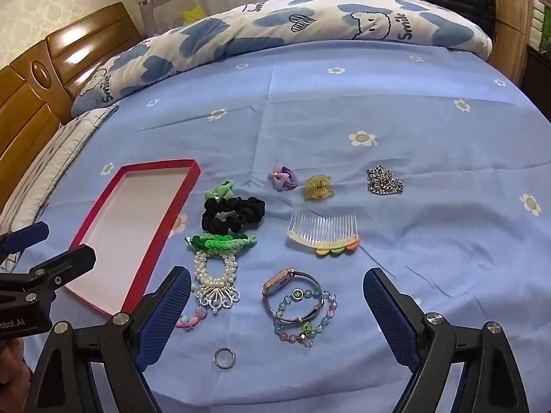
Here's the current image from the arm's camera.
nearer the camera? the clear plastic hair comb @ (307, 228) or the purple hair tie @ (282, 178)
The clear plastic hair comb.
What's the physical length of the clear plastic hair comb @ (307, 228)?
~8.5 cm.
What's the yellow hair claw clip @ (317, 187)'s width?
~3.5 cm.
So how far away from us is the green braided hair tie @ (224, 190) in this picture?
~34.5 cm.
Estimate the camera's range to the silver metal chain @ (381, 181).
~32.0 cm.
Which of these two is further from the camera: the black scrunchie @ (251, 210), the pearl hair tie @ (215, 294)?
The black scrunchie.
